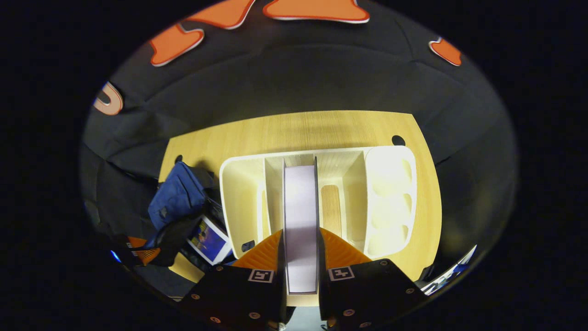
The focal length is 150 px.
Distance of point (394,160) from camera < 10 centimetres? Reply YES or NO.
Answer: NO
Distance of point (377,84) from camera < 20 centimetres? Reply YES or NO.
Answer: NO
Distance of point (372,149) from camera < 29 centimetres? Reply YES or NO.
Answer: YES
